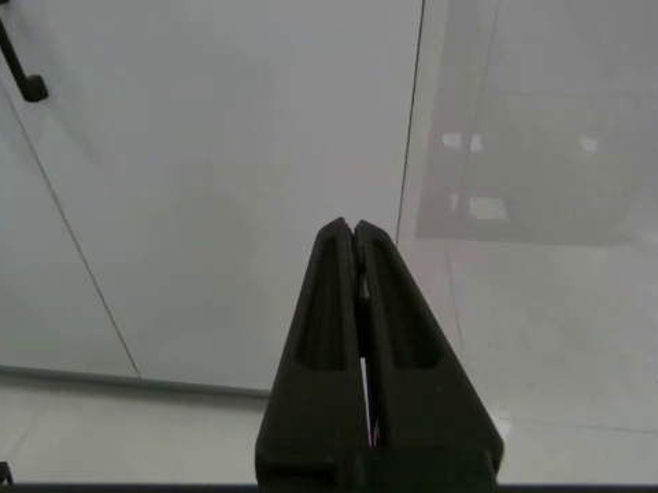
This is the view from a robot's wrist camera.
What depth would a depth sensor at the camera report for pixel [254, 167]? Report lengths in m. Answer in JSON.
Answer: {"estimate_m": 0.421}
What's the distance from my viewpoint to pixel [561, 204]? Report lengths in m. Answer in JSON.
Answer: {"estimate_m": 1.073}
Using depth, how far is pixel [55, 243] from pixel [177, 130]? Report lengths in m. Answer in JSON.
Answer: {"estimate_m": 0.248}
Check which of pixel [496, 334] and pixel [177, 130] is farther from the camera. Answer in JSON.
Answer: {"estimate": "pixel [496, 334]"}
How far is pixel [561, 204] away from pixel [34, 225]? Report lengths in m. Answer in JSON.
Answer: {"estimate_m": 1.056}
